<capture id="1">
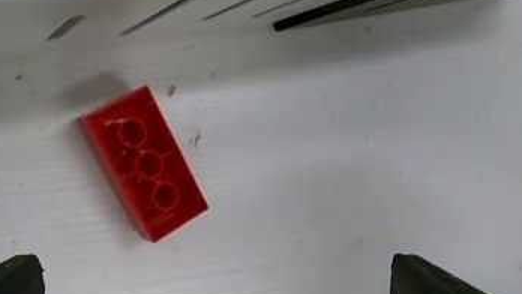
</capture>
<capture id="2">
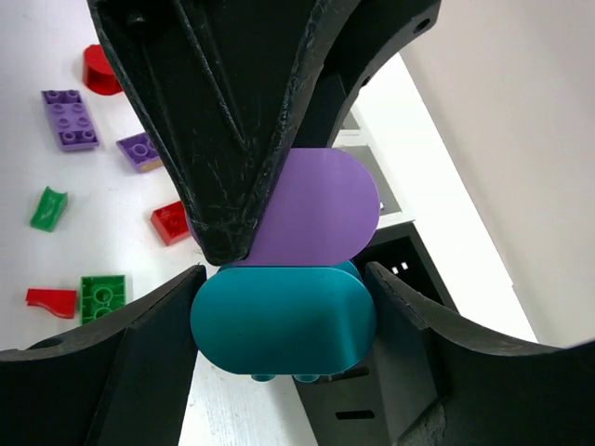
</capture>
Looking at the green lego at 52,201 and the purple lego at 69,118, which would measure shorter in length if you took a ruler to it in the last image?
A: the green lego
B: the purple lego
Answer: A
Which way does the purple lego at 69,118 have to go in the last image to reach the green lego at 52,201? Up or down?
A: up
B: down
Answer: B
